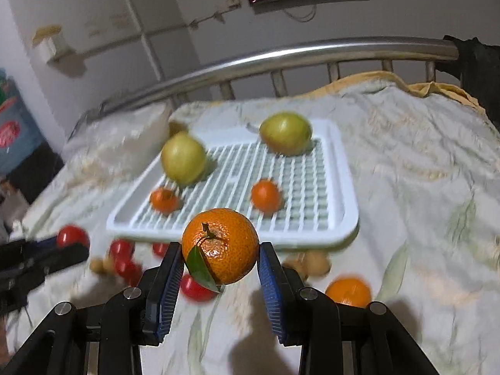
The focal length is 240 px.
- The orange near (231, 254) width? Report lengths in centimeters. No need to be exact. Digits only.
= 4
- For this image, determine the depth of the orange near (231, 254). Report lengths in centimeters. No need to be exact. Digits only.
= 10
